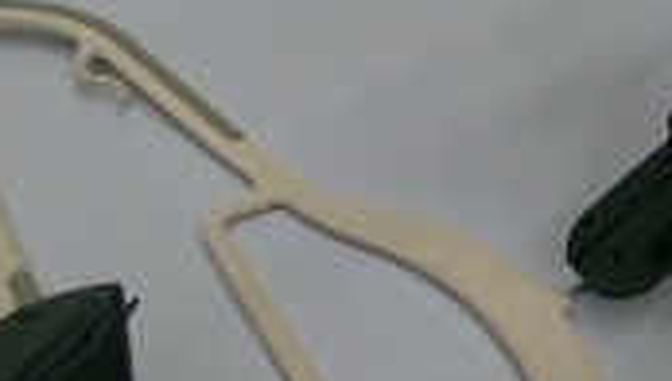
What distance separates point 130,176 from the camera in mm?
261

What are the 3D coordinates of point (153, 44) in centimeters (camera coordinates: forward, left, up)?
(31.7, 6.5, 5.2)

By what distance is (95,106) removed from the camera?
288 mm

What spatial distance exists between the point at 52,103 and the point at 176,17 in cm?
6.4

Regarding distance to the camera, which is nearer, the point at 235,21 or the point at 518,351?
the point at 518,351

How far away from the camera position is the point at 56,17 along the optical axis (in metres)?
0.33

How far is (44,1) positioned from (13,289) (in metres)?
0.15

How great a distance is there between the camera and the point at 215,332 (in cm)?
21.6

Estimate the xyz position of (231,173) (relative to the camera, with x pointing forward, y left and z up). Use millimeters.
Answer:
(263, 31, 5)

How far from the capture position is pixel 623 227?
0.22m

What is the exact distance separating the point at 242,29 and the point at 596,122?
135mm

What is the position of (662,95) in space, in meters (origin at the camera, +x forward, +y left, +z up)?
(0.297, -0.117, 0.034)

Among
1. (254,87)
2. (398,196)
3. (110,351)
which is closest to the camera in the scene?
(110,351)

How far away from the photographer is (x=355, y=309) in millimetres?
222

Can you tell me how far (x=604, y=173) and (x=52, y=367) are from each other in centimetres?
21.9

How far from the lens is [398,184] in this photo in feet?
0.85

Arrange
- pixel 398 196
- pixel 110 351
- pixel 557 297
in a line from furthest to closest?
1. pixel 398 196
2. pixel 557 297
3. pixel 110 351

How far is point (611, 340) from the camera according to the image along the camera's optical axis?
0.21 m

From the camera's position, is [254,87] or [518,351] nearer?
[518,351]

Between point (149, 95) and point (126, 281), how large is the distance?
0.09m

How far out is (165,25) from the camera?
326mm

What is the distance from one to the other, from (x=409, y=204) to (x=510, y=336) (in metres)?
0.06
